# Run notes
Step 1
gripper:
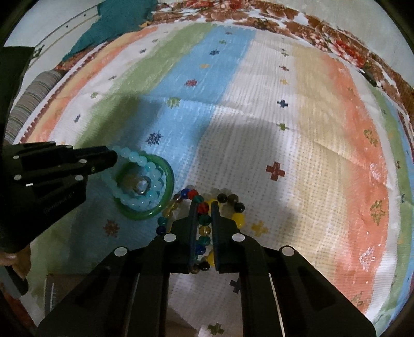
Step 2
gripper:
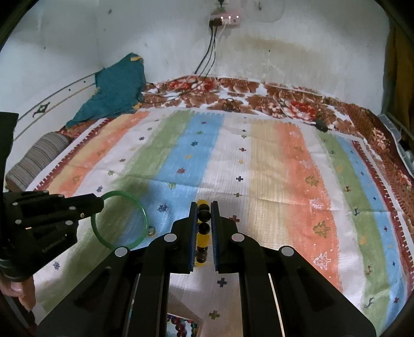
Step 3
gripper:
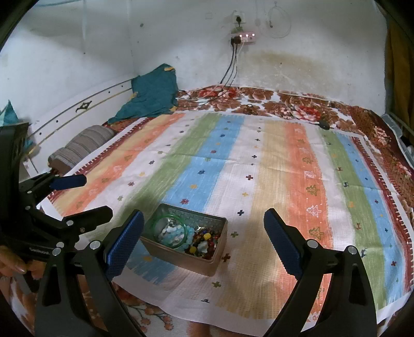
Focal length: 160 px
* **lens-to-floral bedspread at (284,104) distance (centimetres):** 81.0
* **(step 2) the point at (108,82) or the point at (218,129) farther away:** point at (108,82)
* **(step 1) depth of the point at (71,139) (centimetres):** 19.5
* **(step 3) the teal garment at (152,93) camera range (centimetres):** 98.4
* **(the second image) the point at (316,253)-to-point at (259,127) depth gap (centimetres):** 32.2
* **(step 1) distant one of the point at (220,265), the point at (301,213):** point at (301,213)
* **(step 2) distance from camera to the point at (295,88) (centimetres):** 71.2
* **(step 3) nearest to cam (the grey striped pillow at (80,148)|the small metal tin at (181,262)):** small metal tin
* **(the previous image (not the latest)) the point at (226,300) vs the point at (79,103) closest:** point at (226,300)
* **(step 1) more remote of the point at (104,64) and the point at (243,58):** point at (104,64)
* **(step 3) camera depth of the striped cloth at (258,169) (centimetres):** 44.8
